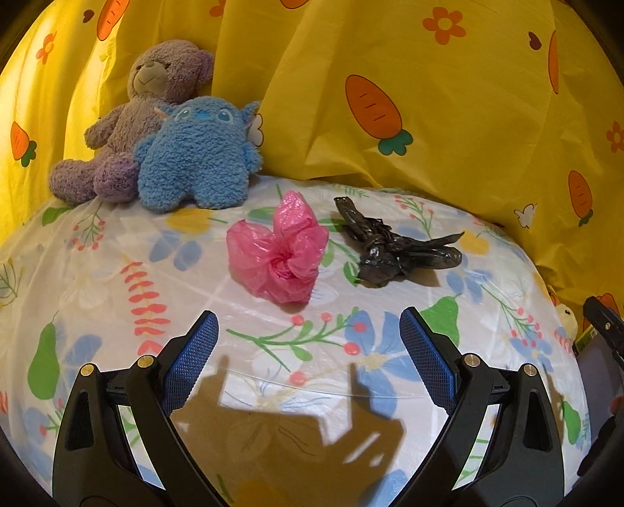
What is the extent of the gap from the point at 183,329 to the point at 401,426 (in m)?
0.192

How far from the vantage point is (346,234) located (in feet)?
1.016

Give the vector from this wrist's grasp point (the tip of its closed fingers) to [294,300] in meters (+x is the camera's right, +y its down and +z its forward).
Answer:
(-0.012, 0.009, 0.067)

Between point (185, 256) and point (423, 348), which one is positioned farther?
point (185, 256)

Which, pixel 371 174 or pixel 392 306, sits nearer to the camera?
pixel 392 306

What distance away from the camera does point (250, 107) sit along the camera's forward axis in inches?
13.34

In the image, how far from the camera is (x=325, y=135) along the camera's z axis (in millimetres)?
352

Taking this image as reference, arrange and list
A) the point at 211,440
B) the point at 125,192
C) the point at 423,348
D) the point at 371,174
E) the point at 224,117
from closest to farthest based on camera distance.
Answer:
the point at 423,348 < the point at 211,440 < the point at 125,192 < the point at 224,117 < the point at 371,174

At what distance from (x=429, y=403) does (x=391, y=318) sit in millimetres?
94

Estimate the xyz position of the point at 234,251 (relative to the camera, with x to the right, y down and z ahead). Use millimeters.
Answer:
(-65, 3, 200)

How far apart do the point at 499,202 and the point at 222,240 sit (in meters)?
0.462

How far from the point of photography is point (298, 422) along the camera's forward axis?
132 mm

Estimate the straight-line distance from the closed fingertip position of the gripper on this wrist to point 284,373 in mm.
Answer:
70

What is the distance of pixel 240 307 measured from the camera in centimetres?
20.3

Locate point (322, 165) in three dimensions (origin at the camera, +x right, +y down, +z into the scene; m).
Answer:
(0.021, -0.130, 0.357)

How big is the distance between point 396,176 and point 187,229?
14.43 inches

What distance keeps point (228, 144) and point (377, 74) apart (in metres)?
0.272

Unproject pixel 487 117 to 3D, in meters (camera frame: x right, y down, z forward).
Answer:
(0.284, -0.208, 0.253)

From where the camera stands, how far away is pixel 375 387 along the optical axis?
15.9cm

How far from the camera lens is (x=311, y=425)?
131mm

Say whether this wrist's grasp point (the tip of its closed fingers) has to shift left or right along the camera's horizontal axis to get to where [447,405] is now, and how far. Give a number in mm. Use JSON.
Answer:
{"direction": "right", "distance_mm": 49}

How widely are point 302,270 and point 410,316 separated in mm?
84

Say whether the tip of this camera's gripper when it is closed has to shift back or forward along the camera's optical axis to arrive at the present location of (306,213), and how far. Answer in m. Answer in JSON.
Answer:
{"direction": "forward", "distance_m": 0.027}

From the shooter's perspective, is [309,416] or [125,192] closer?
[309,416]

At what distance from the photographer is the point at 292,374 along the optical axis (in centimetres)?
16.1

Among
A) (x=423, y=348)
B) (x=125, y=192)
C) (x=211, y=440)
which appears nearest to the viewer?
(x=423, y=348)

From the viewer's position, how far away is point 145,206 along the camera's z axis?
27.8cm
